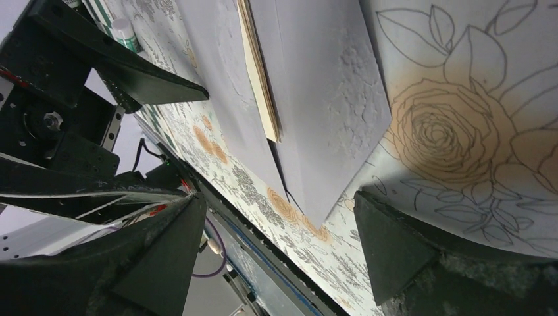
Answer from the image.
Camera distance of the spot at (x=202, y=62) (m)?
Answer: around 0.215 m
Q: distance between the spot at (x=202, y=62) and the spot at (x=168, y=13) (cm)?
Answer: around 4.6 cm
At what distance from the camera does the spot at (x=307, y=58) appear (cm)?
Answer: around 12.4 cm
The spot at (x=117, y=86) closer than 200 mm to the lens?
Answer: no
